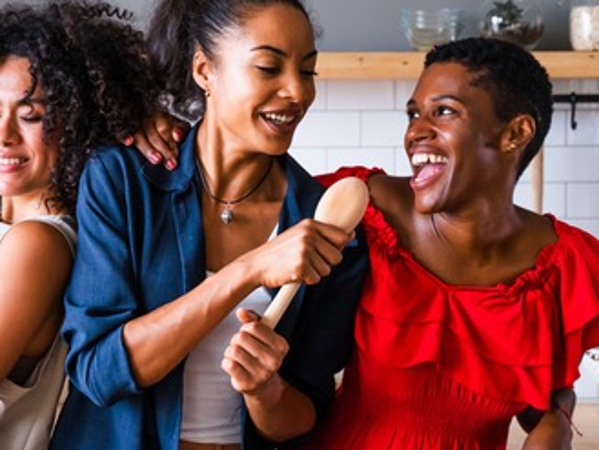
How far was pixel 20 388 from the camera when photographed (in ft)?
8.57

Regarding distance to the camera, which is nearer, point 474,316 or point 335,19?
point 474,316

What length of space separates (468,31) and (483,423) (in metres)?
1.80

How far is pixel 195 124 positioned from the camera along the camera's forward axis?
2.80 m

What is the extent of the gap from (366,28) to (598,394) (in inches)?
46.0

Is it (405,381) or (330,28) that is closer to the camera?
(405,381)

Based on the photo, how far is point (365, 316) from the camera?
280cm

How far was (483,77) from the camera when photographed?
9.40 feet

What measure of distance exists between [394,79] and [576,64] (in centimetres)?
46

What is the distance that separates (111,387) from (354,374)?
1.63 feet

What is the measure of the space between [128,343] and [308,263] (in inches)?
12.4

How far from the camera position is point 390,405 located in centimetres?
283

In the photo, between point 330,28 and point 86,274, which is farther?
point 330,28

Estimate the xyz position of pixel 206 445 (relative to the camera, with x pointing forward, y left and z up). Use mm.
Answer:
(2681, 148, -351)

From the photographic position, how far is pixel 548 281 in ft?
9.40

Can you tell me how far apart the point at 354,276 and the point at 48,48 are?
62 centimetres

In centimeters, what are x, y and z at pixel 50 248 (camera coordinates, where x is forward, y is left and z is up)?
(260, 39, -4)

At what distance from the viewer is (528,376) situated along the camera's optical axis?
2818mm

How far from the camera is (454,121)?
111 inches

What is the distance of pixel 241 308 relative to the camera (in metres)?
2.57

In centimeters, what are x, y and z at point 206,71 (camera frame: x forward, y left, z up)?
(271, 15, 24)
